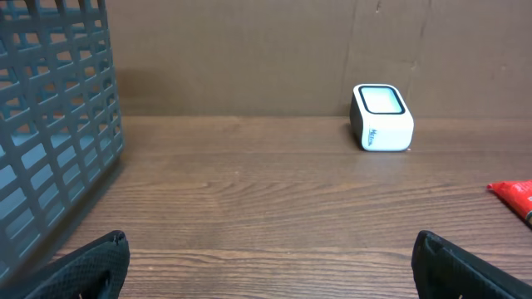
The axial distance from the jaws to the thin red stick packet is 22.3 centimeters.
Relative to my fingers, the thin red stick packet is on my right.
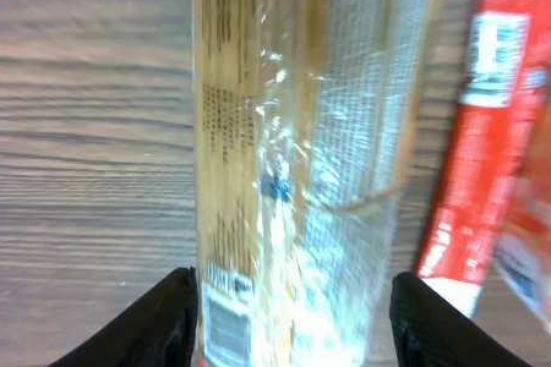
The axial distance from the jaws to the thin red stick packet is 7.2 centimeters.
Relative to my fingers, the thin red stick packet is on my right.
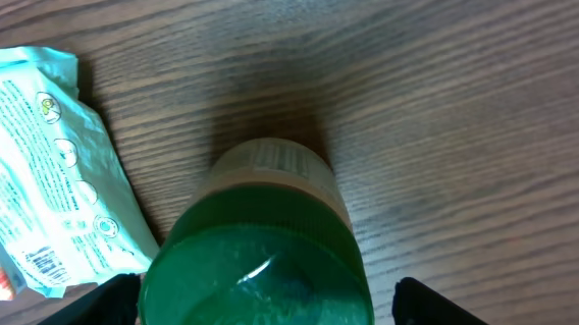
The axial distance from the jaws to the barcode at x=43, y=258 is 5.9 centimeters.
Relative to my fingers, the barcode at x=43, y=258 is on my left.
